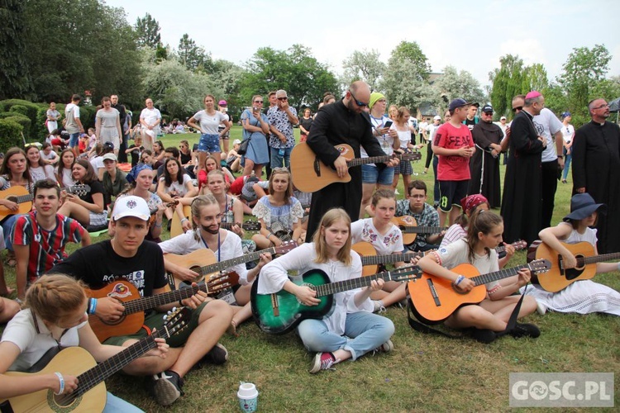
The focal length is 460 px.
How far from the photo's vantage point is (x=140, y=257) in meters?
3.15

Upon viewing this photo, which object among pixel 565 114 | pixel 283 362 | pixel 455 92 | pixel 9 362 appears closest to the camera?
pixel 9 362

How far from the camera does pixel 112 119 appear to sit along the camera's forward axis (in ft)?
37.9

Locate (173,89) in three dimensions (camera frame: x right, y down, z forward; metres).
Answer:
(-13.96, -11.93, 46.53)

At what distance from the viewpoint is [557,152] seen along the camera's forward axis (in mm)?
6301

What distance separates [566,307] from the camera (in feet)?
14.0

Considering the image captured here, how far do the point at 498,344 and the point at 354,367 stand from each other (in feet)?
4.09

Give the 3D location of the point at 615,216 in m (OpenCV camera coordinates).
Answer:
(3.77, 0.13, 5.63)

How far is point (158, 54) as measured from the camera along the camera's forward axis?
68.4 metres

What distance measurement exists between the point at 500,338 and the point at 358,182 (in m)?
2.16

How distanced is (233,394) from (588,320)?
3224 millimetres

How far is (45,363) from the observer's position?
240 cm

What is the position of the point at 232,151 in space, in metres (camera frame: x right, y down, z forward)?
(-1.99, -1.42, 11.74)

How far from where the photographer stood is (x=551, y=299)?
4.36m

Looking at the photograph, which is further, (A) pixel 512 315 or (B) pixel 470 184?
(B) pixel 470 184

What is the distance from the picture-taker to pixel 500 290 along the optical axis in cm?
404

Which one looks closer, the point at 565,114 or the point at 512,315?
the point at 512,315

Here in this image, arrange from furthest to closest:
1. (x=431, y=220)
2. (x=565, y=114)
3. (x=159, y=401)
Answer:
(x=565, y=114) > (x=431, y=220) > (x=159, y=401)

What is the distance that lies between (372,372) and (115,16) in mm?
51993

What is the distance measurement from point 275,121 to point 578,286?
20.4 ft

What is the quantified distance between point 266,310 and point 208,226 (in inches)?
36.2

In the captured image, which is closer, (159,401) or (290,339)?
(159,401)

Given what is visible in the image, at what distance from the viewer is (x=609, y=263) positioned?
4.40m
